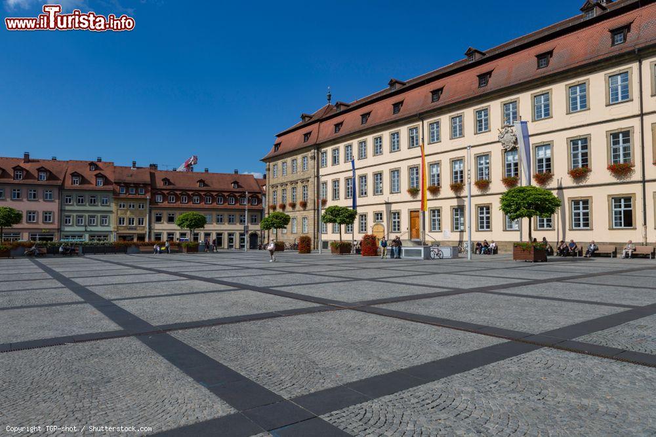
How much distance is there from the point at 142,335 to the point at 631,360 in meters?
6.20

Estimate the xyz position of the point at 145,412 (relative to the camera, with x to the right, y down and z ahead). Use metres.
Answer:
(-1.48, 1.58, 3.69)

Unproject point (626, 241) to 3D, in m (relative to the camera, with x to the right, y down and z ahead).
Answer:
(17.05, 1.31, 25.95)

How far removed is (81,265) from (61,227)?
4429cm

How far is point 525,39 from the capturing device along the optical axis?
36.0 m

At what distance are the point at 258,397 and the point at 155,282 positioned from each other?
437 inches

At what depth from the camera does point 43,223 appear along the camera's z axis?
61.1 meters

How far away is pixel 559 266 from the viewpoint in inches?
780

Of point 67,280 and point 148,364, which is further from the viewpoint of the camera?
point 67,280

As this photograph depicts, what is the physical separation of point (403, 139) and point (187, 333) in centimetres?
3610

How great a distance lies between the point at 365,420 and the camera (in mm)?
3525

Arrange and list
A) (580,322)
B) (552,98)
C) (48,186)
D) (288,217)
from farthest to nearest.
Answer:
(48,186)
(288,217)
(552,98)
(580,322)

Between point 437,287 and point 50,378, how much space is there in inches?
371

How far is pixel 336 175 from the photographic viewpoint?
159ft

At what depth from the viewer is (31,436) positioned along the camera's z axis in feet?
10.7

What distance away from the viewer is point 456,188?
35500 mm

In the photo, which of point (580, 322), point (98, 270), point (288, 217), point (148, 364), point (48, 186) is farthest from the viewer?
point (48, 186)

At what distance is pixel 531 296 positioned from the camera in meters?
10.2

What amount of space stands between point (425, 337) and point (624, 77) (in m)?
27.3

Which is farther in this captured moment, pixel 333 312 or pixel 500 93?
pixel 500 93

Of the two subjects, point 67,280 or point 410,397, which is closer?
point 410,397

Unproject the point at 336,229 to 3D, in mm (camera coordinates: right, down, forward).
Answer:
(932, 1174, 47781)

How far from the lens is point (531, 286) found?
12.1 m
